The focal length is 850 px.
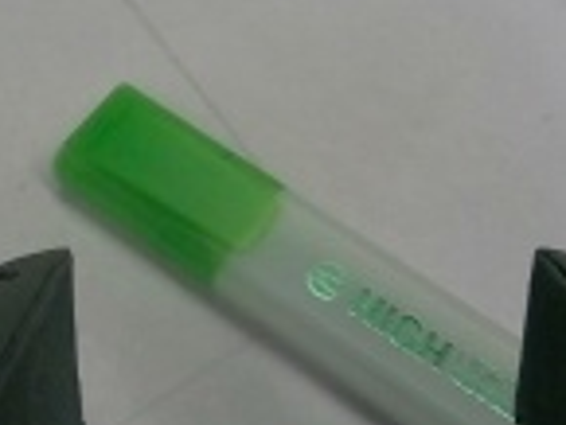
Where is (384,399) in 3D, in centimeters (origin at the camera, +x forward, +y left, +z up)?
(15.2, -1.8, -3.4)

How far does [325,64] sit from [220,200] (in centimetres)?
5.0

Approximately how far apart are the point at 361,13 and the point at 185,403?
0.098 meters

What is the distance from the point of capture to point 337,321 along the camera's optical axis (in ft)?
0.499

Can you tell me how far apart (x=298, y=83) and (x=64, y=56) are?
51mm

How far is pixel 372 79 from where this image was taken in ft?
0.625

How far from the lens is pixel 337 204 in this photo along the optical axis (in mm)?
177

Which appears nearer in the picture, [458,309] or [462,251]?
[458,309]

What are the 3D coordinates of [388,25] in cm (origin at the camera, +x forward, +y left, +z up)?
(19.7, -2.3, 4.2)

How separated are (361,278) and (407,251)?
23 mm

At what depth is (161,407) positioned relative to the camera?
155 mm

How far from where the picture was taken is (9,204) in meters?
0.169

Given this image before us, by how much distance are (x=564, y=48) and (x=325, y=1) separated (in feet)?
0.180

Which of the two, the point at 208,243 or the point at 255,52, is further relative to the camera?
the point at 255,52

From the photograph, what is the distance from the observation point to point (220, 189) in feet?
0.521

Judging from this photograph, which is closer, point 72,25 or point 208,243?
point 208,243

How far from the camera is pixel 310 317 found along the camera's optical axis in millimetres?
153

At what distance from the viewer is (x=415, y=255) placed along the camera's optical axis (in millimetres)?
174

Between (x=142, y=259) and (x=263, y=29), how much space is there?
0.202 ft

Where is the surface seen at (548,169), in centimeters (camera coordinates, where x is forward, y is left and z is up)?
(18.6, -5.6, 0.9)

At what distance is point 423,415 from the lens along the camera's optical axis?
150mm
